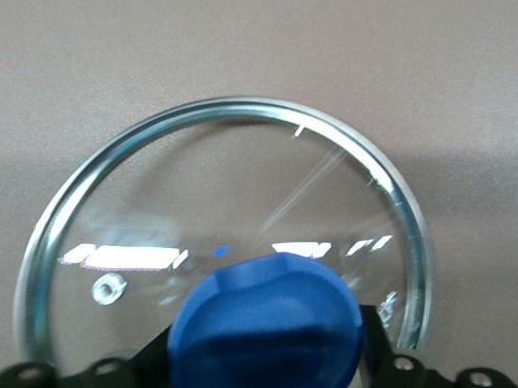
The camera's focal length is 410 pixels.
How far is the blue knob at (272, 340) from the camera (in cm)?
12.3
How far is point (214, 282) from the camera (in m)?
0.12
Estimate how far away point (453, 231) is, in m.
0.20
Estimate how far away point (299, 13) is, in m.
0.19
